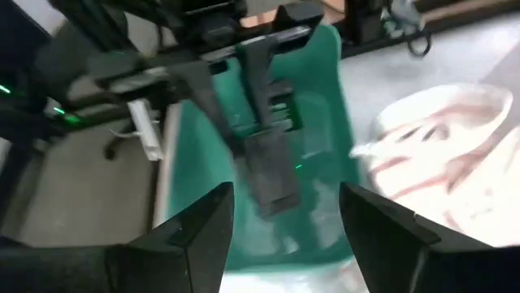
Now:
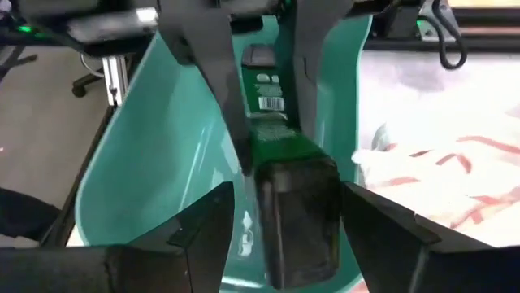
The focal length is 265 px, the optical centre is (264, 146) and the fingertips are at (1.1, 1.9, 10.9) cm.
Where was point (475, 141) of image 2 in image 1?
[448, 112]
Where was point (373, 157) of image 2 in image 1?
[370, 147]
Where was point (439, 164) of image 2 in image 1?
[423, 140]
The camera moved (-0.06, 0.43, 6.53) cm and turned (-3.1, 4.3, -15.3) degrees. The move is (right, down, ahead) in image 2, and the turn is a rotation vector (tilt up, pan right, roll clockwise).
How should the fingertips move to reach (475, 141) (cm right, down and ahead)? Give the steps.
Same point in image 1: (448, 112)
Lens distortion: small
Without the rotation = (448, 112) rotated by (3.1, -4.3, 15.3) degrees = (425, 145)
Shift in x = 425 - 475 = -50 px
Pixels from centre = 425 - 264 = 161 px
Depth = (focal length * move right - pixels from centre * move ahead) / shift = (265 * (-0.06) - 161 * 6.53) / (-50) = (-15.9 - 1051.33) / (-50) = -1067.23 / (-50) = 21.3 cm
Right of the camera ≈ 17.3 cm
Down from the camera ≈ -0.5 cm
Offset = (right, down, depth) - fingertips = (17.3, -0.5, 21.3) - (1.1, 1.9, 10.9) = (16.2, -2.4, 10.4) cm
Would closing now pinch that exact spot? no
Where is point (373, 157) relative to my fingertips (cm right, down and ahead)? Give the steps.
Same point in image 1: (370, 147)
Lens distortion: small
Without the rotation = (370, 147) rotated by (3.1, -4.3, 15.3) degrees = (346, 158)
Shift in x = 346 - 373 = -27 px
Pixels from centre = 346 - 264 = 82 px
Depth = (focal length * move right - pixels from centre * move ahead) / shift = (265 * (-0.06) - 82 * 6.53) / (-27) = (-15.9 - 535.46) / (-27) = -551.36 / (-27) = 20.4 cm
Right of the camera = (x - centre x) * depth / focal length = (373 - 264) * 20.4 / 265 = 8.4 cm
Down from the camera = (y - centre y) * depth / focal length = (157 - 146) * 20.4 / 265 = 0.8 cm
Offset = (right, down, depth) - fingertips = (8.4, 0.8, 20.4) - (1.1, 1.9, 10.9) = (7.3, -1.1, 9.5) cm
Would closing now pinch that exact spot? no
